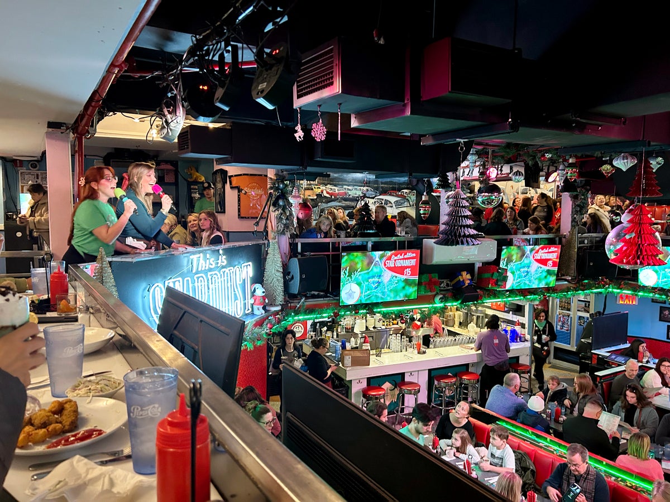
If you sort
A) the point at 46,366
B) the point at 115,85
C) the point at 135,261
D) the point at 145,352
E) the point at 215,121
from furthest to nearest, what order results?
the point at 215,121, the point at 115,85, the point at 135,261, the point at 46,366, the point at 145,352

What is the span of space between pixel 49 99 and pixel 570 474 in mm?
5837

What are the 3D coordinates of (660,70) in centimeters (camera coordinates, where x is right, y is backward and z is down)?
(199, -277, -111)

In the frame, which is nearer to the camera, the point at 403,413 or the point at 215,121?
the point at 215,121

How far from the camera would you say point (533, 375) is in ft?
33.7

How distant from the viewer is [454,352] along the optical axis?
841cm

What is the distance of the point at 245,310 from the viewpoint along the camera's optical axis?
18.8 ft

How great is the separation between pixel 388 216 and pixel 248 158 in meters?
5.20

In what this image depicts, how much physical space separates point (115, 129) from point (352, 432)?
28.1ft

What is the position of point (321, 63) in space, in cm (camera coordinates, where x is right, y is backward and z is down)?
(-9, -288, -119)

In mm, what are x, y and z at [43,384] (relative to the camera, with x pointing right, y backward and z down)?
(-903, -1404, 415)

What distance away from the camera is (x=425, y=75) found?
2.95 meters

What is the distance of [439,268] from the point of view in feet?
28.0

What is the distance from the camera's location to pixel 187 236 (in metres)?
7.56

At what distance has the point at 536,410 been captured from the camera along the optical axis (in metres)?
6.54

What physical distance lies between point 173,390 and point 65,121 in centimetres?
516

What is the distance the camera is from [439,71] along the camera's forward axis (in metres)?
2.84

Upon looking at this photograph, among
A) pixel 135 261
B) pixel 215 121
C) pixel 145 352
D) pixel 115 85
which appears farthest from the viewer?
pixel 215 121

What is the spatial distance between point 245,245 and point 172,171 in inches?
237

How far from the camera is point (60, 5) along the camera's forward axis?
6.67 ft

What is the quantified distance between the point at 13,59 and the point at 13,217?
8133 mm

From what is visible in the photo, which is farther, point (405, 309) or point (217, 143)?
point (405, 309)

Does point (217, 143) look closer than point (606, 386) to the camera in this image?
Yes
